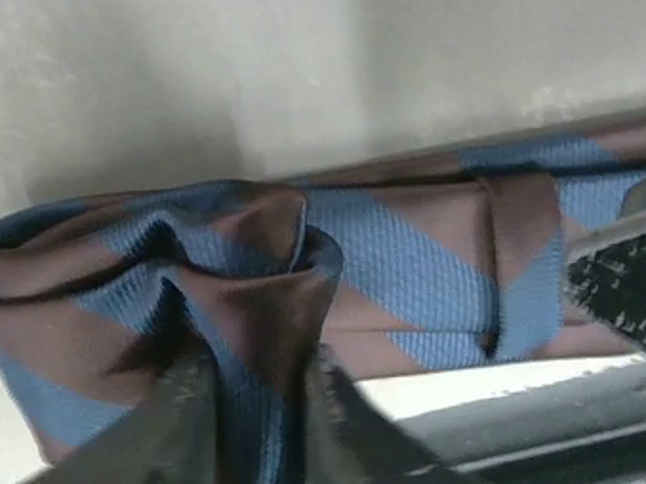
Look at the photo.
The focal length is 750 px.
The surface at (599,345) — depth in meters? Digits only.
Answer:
0.188
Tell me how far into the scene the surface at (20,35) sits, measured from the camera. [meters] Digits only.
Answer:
0.146
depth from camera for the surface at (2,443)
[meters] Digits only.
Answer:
0.190
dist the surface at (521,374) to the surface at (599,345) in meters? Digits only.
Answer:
0.021
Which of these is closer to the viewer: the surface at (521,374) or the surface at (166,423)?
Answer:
surface at (166,423)
